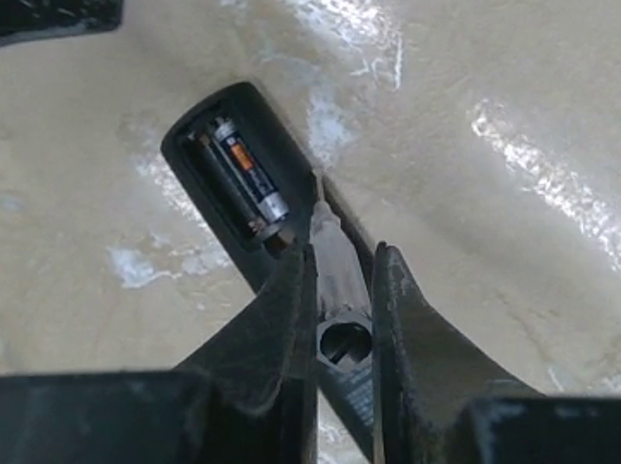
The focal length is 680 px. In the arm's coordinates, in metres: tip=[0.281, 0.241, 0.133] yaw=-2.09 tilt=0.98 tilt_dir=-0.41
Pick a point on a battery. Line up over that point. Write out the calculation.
Battery: at (250, 176)
Spot straight below the gripper: (399, 253)
Offset right in the picture: about -0.055 m
Offset up in the picture: about 0.030 m
Picture right, in the arm's axes = (cos(yaw), sin(yaw)) = (cos(-2.09), sin(-2.09)) = (-0.496, -0.868)
Picture up, in the arm's axes = (-sin(yaw), cos(yaw)) = (0.868, -0.496)
Move = offset right * picture right + offset up * picture up = -0.055 * (-0.496, -0.868) + 0.030 * (0.868, -0.496) = (0.053, 0.033) m
Goal = tip + move = (0.281, 0.241) + (0.053, 0.033) = (0.334, 0.274) m
Distance to move = sqrt(0.053^2 + 0.033^2) = 0.062 m
Lined up to begin with (within 0.02 m)? 0.062 >= 0.02, so no
